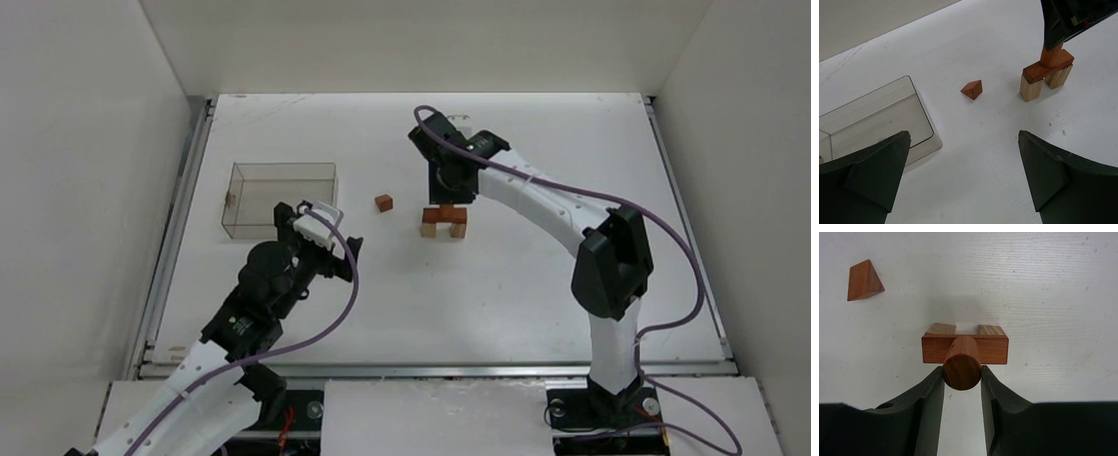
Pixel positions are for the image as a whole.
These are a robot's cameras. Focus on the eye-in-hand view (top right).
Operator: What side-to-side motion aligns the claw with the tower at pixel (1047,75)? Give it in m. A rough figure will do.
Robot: right: 0.15
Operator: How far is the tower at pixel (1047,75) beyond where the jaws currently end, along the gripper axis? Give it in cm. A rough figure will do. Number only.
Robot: 18
